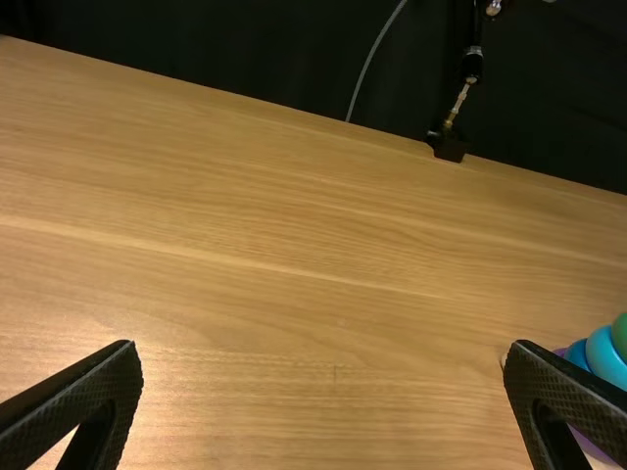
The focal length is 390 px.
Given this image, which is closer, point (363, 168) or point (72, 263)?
point (72, 263)

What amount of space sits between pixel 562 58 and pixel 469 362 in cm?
60.9

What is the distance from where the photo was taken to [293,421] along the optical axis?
22.1 cm

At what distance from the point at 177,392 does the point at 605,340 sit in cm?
25.5

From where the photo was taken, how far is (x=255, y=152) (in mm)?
451

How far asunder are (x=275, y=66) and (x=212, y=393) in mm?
536

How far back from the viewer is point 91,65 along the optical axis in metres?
0.514

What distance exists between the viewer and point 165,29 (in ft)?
1.915

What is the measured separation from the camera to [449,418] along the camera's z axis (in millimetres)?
250

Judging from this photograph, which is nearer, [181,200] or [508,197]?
[181,200]

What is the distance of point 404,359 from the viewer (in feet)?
0.909

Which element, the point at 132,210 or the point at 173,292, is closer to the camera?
the point at 173,292

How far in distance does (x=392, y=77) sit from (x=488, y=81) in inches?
7.04

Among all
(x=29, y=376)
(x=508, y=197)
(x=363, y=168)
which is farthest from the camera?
(x=508, y=197)

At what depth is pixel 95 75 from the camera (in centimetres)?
49.3

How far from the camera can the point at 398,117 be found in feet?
2.185

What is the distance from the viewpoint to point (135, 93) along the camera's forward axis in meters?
0.485

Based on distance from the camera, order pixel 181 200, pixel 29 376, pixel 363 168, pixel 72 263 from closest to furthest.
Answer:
pixel 29 376, pixel 72 263, pixel 181 200, pixel 363 168

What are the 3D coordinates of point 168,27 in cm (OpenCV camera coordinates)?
(-22.7, -31.6, 58.3)

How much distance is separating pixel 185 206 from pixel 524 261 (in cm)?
36.4

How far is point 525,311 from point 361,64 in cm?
45.1

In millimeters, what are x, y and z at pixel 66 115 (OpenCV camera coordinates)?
(-267, -126, 404)

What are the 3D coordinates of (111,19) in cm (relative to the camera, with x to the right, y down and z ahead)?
(-31.2, -32.6, 57.6)
